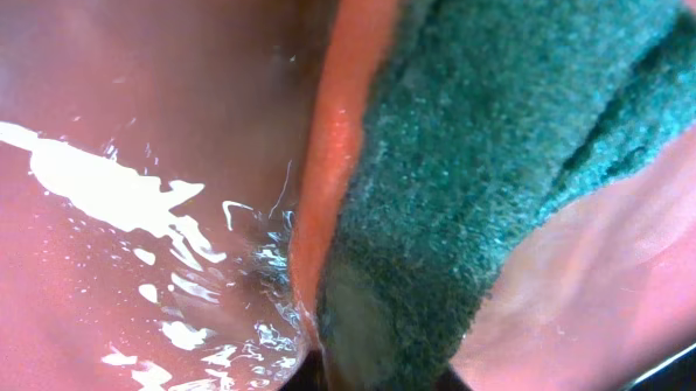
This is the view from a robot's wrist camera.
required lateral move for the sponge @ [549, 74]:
right
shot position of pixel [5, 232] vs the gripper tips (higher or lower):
higher
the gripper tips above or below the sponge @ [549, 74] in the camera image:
below
